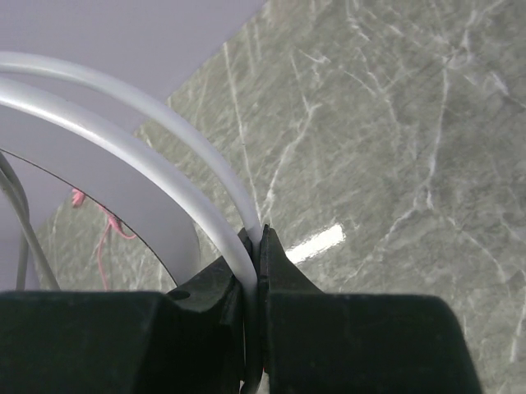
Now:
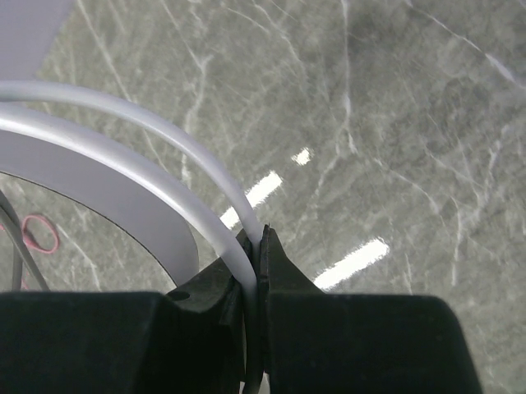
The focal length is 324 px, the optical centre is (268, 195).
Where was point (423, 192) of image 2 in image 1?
[492, 259]
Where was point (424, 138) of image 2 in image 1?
[501, 208]
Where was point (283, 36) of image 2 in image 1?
[387, 100]
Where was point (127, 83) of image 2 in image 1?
[243, 113]
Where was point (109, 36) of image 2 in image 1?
[240, 75]
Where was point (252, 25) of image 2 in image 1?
[362, 87]
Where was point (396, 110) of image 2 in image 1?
[478, 178]
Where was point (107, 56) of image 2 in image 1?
[233, 89]
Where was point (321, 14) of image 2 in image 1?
[424, 88]
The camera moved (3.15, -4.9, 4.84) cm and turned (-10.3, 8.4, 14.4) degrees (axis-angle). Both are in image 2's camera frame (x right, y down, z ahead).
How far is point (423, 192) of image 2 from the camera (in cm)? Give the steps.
In image 1: (492, 259)
Lens distortion: small
Corrected for the turn = (492, 259) rotated by (10.3, -8.4, -14.4) degrees = (428, 151)
Shift in y = 151 - 192 = -41 px
Pixels from centre = 151 - 195 = -44 px
Depth = (focal length * move down - pixels from centre * move ahead) / shift = (324 * (-4.9) - (-44) * 4.84) / (-41) = (-1587.6 - (-212.96)) / (-41) = -1374.64 / (-41) = 33.5 cm
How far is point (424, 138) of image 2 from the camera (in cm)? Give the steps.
In image 1: (501, 208)
Lens distortion: small
Corrected for the turn = (501, 208) rotated by (10.3, -8.4, -14.4) degrees = (429, 102)
Shift in y = 102 - 138 = -36 px
Pixels from centre = 102 - 195 = -93 px
Depth = (focal length * move down - pixels from centre * move ahead) / shift = (324 * (-4.9) - (-93) * 4.84) / (-36) = (-1587.6 - (-450.12)) / (-36) = -1137.48 / (-36) = 31.6 cm
